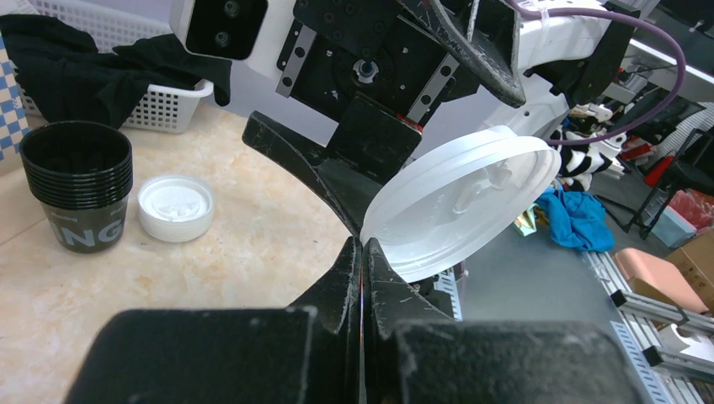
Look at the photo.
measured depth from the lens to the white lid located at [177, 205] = 0.48 m
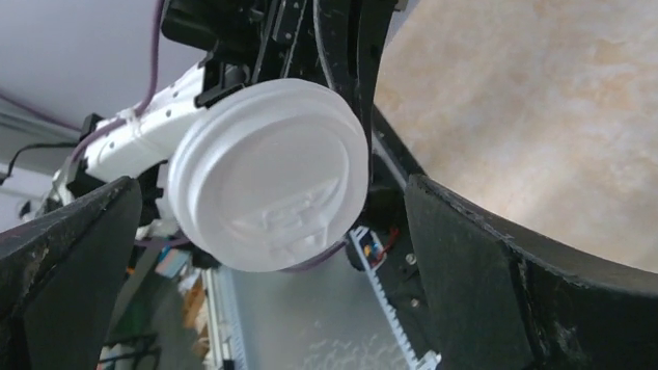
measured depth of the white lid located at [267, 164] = 0.17 m
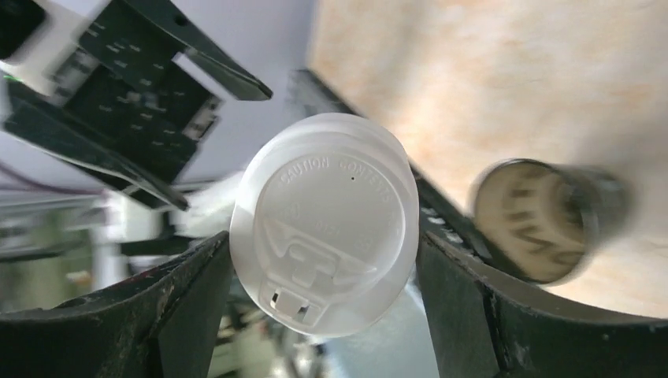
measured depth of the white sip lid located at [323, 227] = 0.13 m
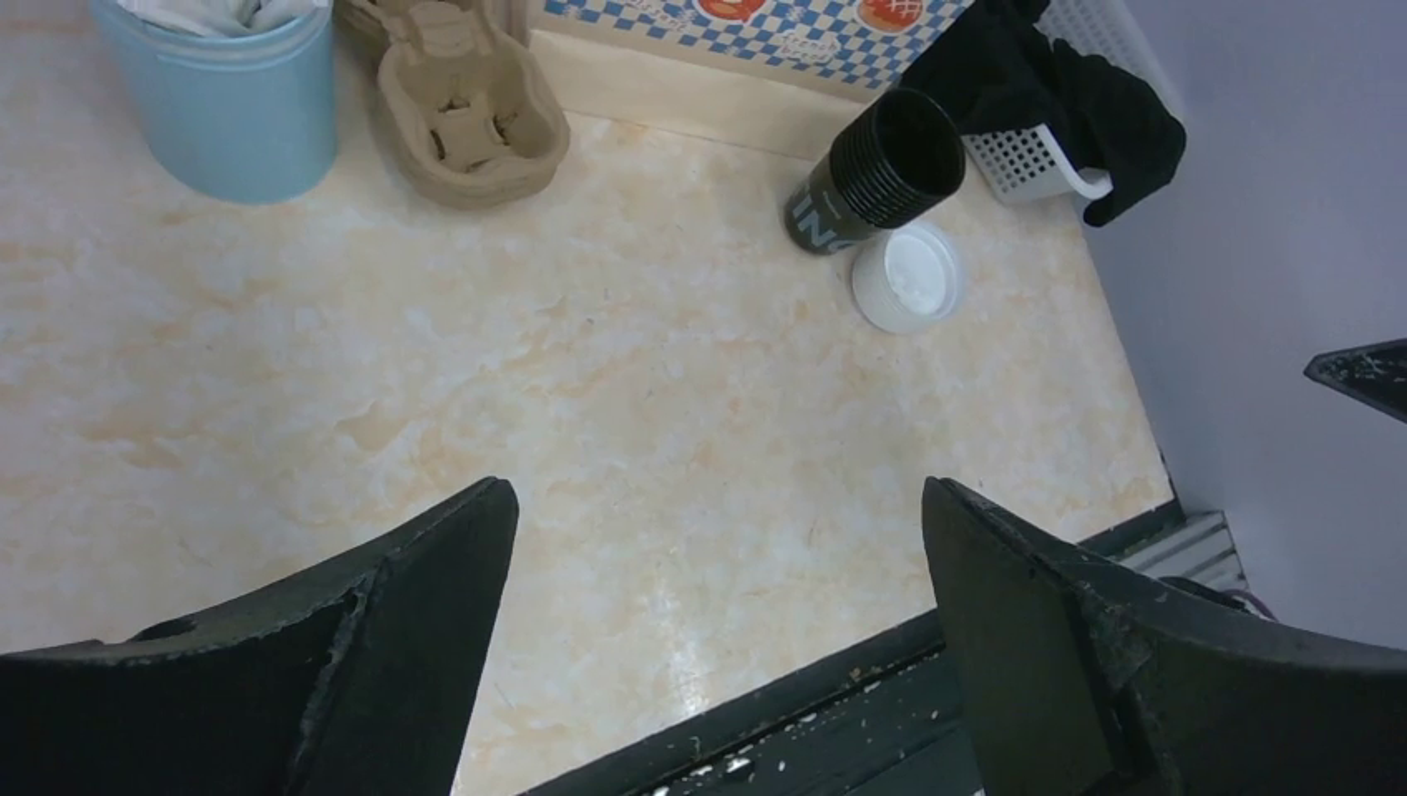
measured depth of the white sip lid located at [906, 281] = 0.63 m
